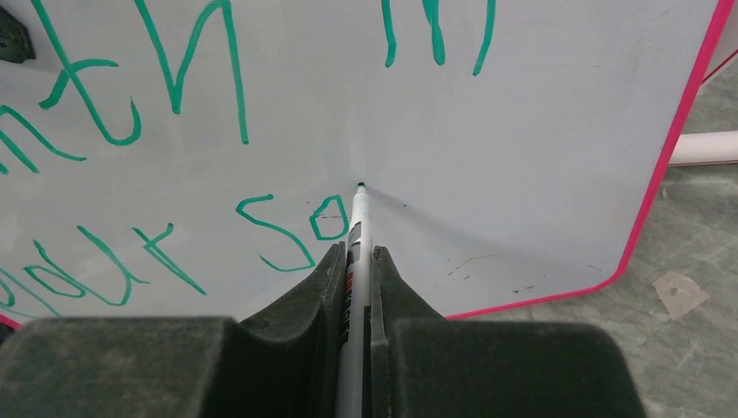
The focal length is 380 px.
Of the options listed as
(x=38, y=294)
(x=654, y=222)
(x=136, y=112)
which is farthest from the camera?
(x=654, y=222)

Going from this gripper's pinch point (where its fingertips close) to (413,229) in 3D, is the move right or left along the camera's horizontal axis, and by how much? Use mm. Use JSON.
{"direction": "right", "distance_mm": 28}

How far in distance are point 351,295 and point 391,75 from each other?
0.093m

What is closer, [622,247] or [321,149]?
[321,149]

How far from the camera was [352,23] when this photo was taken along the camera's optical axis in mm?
141

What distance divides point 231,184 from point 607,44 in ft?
0.595

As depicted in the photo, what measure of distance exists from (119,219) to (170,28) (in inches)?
4.57

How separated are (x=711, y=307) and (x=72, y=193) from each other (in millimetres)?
431

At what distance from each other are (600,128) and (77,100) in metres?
0.236

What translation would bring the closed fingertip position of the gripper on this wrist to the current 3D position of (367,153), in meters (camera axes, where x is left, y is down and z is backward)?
(-0.002, -0.045, -0.035)

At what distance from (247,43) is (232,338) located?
0.134m

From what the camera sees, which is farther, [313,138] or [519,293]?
[519,293]

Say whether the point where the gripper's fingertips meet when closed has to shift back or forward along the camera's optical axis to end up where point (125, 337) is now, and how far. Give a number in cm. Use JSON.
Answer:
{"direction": "back", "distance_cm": 11.5}

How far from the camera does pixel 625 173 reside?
0.207 metres

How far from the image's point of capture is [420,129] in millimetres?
177

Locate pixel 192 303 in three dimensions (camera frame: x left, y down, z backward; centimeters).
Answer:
(12.7, 6.7, -26.1)

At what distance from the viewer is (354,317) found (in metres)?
0.103

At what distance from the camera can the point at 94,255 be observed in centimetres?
22.0

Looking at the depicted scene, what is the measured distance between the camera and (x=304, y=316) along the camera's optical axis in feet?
0.264

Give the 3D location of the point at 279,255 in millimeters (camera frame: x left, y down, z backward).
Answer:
(59, 30, -233)

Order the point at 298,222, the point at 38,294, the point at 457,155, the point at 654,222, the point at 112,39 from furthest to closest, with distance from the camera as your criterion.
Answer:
the point at 654,222
the point at 38,294
the point at 298,222
the point at 457,155
the point at 112,39

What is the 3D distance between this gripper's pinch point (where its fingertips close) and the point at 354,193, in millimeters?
59

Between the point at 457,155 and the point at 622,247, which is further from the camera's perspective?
the point at 622,247

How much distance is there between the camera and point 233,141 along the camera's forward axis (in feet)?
0.569

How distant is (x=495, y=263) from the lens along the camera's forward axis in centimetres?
25.6

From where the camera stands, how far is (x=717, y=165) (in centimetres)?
31.5

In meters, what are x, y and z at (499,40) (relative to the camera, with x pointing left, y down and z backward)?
(-0.050, -0.067, -0.150)
